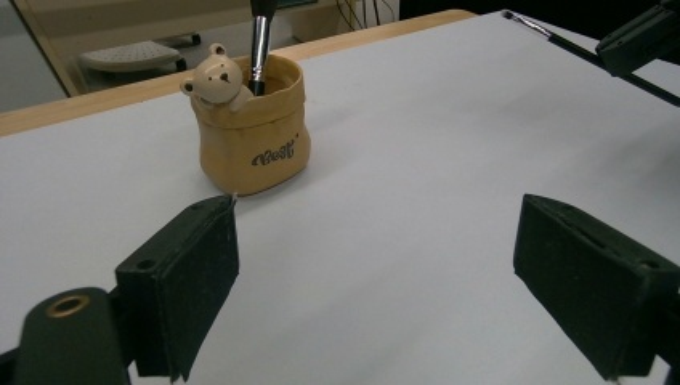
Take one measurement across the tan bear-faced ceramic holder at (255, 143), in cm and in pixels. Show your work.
Physical size ≈ 9.8 cm
Edge pixels: (239, 61), (255, 192)
Size in pixels = √((255 - 239)² + (192 - 61)²) = 132 px
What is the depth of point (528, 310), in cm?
19.9
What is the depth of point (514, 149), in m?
0.310
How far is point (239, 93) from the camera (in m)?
0.211
